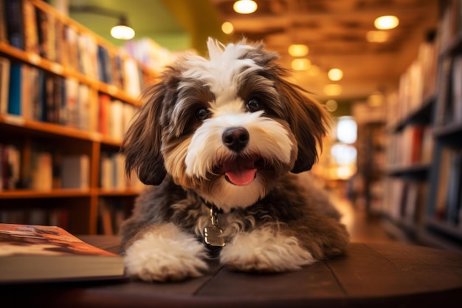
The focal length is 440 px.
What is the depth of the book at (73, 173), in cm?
398.8
